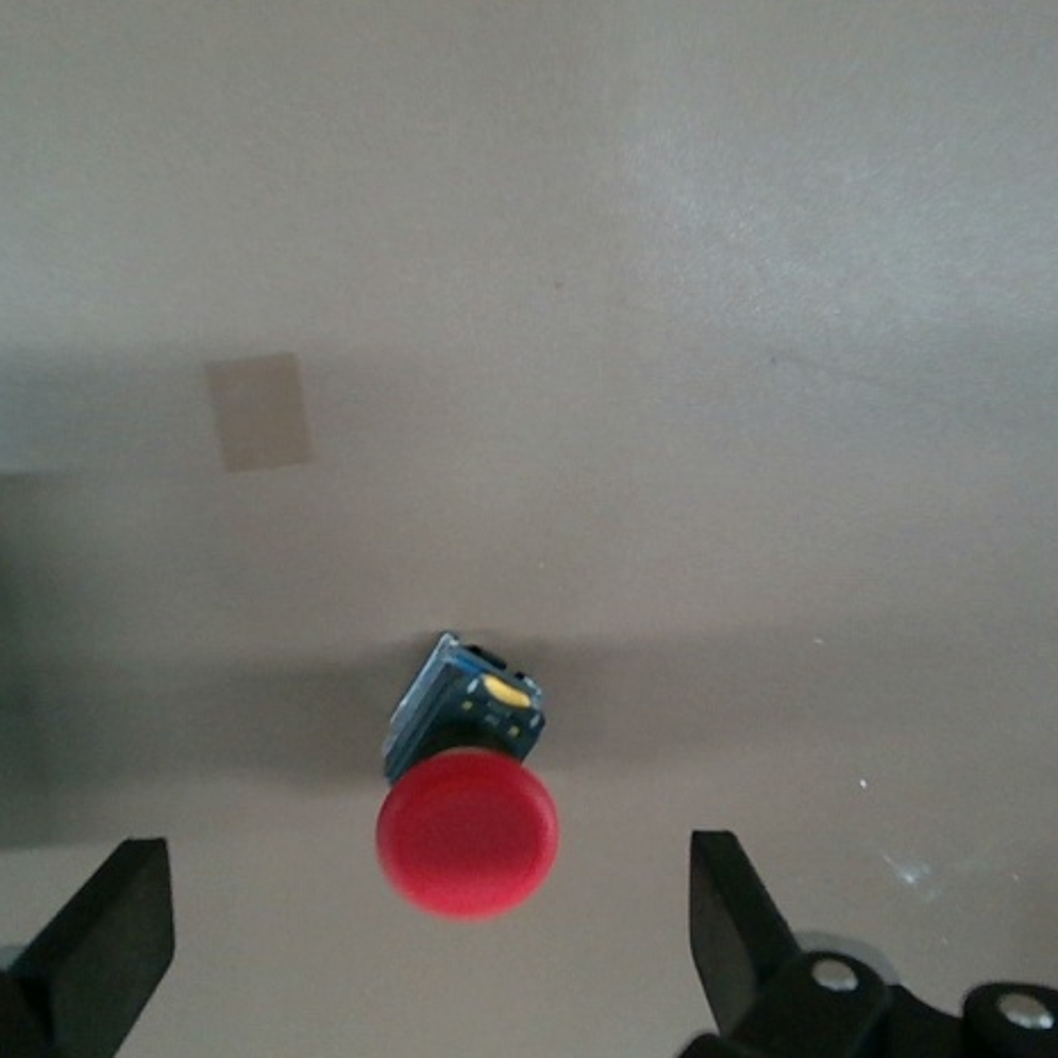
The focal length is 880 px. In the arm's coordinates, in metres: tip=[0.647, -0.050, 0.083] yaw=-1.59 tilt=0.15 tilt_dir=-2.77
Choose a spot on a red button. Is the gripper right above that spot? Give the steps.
Red button: at (468, 809)
Going straight down, the gripper lands at: (435, 807)
Gap right in the picture ≈ 0.007 m
Gap up in the picture ≈ 0.000 m
Picture right, in the arm's axes = (cos(yaw), sin(yaw)) = (cos(-1.59), sin(-1.59)) = (-0.019, -1.000)
Picture up, in the arm's axes = (-sin(yaw), cos(yaw)) = (1.000, -0.019)
Move = gap right × picture right + gap up × picture up = 0.007 × (-0.019, -1.000) + 0.000 × (1.000, -0.019) = (0.000, -0.007) m
New position = tip + move = (0.647, -0.050) + (0.000, -0.007) = (0.647, -0.057) m
Distance to move = √(0.000² + (-0.007)²) = 0.007 m
Lined up (within 0.02 m)? 0.007 < 0.02, so yes
